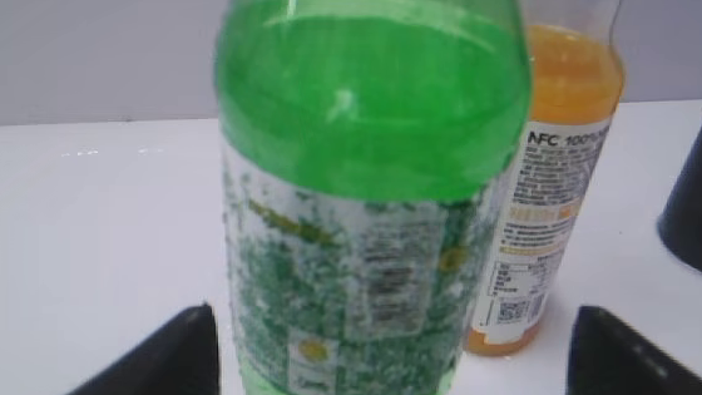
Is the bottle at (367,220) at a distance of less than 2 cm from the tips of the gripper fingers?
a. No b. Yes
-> a. No
